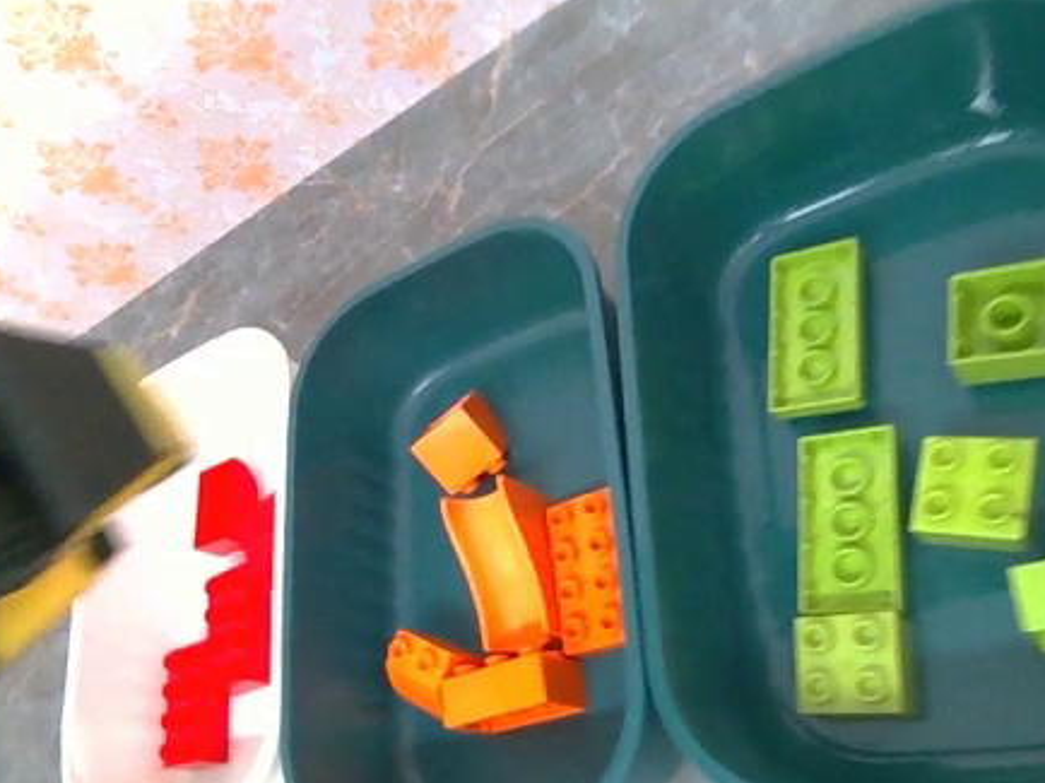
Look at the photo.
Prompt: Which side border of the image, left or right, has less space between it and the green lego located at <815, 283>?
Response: right

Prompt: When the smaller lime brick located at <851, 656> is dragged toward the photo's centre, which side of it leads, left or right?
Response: left

